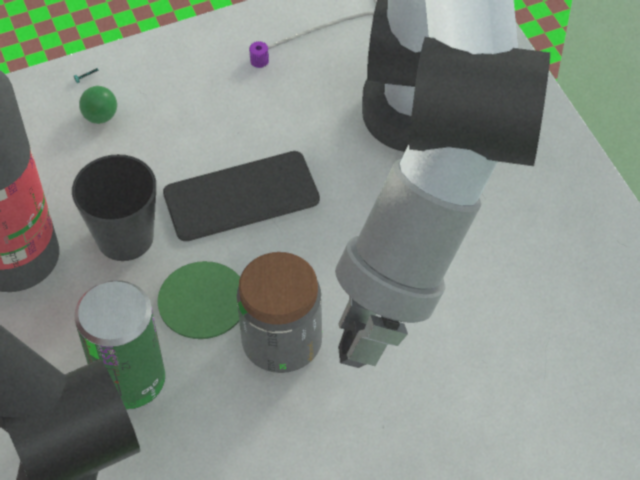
Query: Of the ball located at column 98, row 104 and the jar located at column 280, row 312, which has the smaller depth? Tell me briefly.
Result: The jar is closest.
Query: Could you tell me how far apart the coaster located at column 200, row 300 and the cup located at column 117, row 198 really are? Tell me briefly.
Result: The distance is about 0.14 m.
Query: Estimate how far the point at column 522, row 0 lies from the ball located at column 98, row 104 in the physical scene. Tell me briefly.
Result: roughly 1.45 m
Query: Tell me the distance from the camera to the coaster located at column 200, row 300. Tell me briefly.
Result: That's 1.33 m.
Query: Distance of the cup located at column 117, row 198 from the lens? Tell me briefly.
Result: It's 1.37 m away.
Query: I'd like the distance from the camera to the point at column 95, row 88. Tell me briefly.
Result: Looks like 1.43 m.
Query: What is the depth value of the point at column 377, row 74? Tell me briefly.
Result: I'd say 1.36 m.
Query: How far off is the point at column 32, row 250 from whoever took this picture? Tell me briefly.
Result: 1.30 m from the camera.
